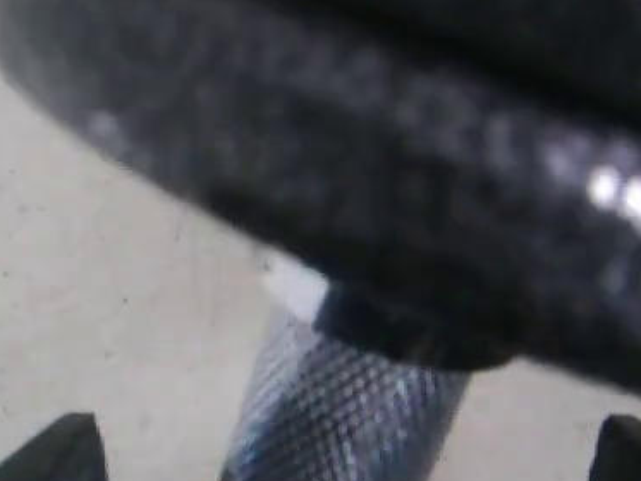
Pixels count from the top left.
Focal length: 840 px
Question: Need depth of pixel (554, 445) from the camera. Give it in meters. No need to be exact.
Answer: 0.14

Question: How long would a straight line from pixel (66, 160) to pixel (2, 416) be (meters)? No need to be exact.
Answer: 0.07

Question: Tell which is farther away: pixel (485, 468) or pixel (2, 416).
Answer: pixel (2, 416)

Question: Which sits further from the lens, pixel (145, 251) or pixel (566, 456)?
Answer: pixel (145, 251)

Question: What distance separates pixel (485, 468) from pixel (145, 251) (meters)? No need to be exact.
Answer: 0.08

